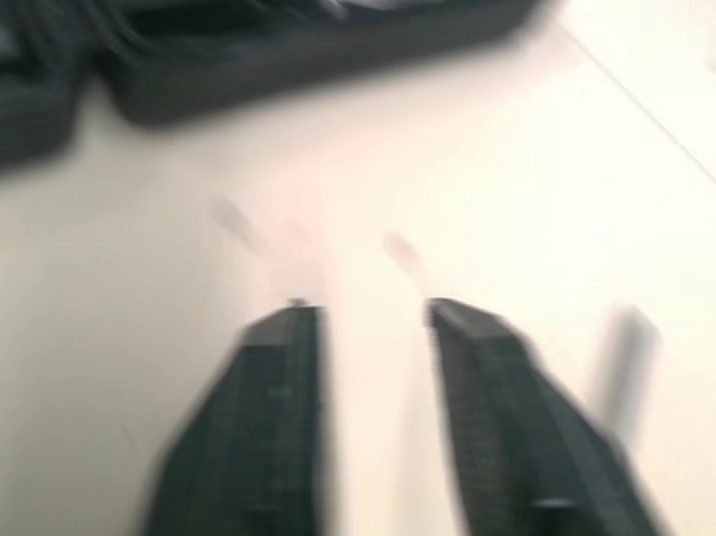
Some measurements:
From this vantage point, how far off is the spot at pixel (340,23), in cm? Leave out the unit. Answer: 17.9
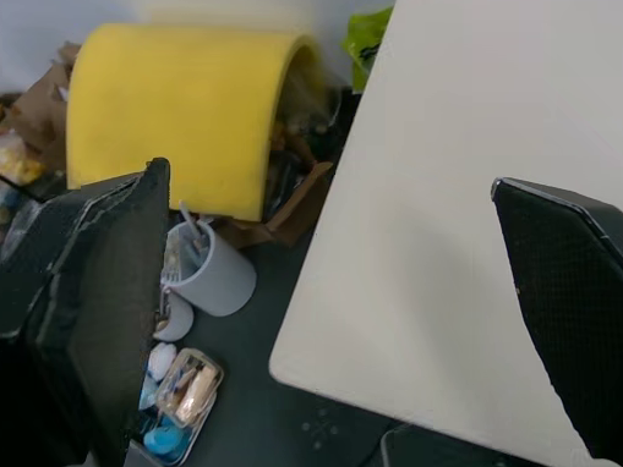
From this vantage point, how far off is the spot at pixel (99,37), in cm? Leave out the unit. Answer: 78.8
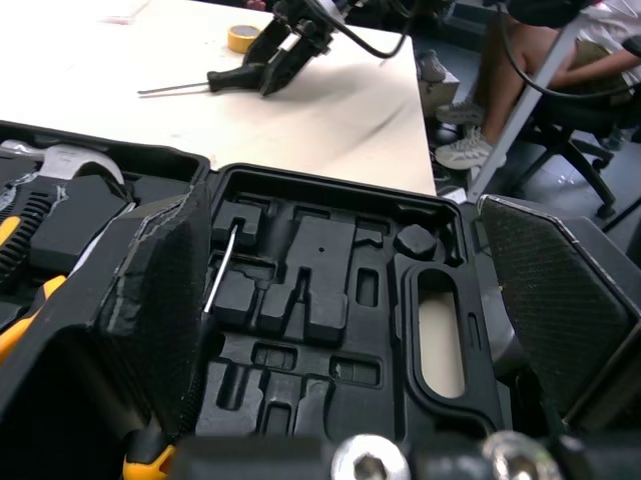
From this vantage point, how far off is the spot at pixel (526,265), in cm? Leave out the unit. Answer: 8.0
